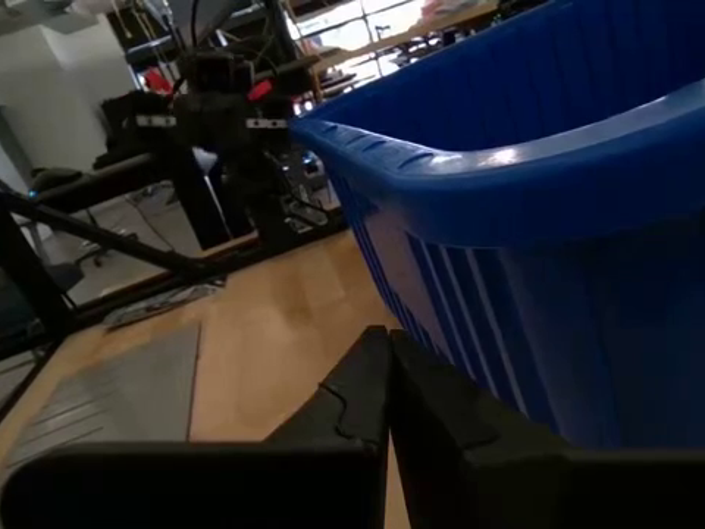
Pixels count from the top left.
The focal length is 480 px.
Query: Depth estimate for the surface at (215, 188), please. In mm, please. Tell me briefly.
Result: 1117 millimetres or so.
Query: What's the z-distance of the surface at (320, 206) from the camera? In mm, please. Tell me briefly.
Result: Its depth is about 822 millimetres.
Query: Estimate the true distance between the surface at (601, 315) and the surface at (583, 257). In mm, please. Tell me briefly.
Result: About 16 millimetres, straight-line.
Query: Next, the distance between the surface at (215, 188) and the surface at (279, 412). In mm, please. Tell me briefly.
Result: Around 816 millimetres.
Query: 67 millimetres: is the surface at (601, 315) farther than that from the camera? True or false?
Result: True
